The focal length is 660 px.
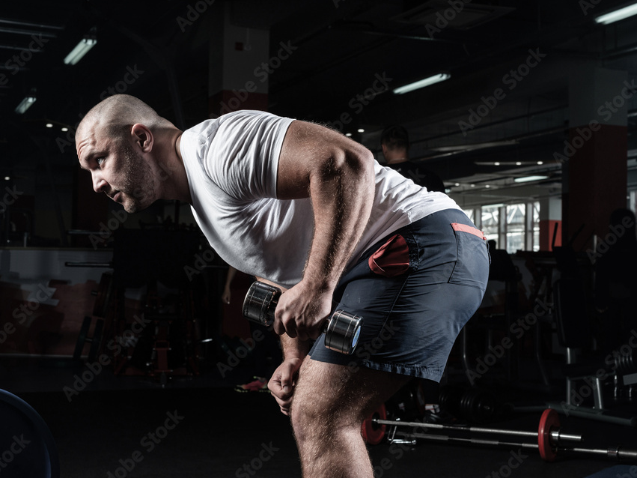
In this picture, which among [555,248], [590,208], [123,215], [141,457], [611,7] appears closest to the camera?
[141,457]

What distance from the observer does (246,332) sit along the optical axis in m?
5.82

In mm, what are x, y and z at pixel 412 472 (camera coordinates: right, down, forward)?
(376, 931, 2641)

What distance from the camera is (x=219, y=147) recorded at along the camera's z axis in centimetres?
120

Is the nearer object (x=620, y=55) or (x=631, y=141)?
(x=620, y=55)

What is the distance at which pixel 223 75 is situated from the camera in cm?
590

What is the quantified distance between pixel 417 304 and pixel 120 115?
27.9 inches

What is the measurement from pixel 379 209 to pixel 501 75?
830 centimetres

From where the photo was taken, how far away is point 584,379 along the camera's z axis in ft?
13.5

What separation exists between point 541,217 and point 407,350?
54.7 ft

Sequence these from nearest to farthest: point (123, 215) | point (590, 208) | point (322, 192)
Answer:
point (322, 192)
point (590, 208)
point (123, 215)

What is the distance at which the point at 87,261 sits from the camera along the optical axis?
18.8 ft

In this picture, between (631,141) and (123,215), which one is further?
(631,141)

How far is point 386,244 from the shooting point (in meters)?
1.35

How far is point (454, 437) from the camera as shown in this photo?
114 inches

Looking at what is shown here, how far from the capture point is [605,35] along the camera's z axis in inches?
305

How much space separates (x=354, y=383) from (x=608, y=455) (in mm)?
1634

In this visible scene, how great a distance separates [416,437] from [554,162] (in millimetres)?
10638

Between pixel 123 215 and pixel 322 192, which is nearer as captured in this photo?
pixel 322 192

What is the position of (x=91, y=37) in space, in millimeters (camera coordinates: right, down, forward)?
(-2443, -2165, 6982)

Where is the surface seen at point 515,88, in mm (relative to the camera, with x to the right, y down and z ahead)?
(2741, -2092, 9233)

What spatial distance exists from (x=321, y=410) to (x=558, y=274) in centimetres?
552

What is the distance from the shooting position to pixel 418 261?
1.35 m
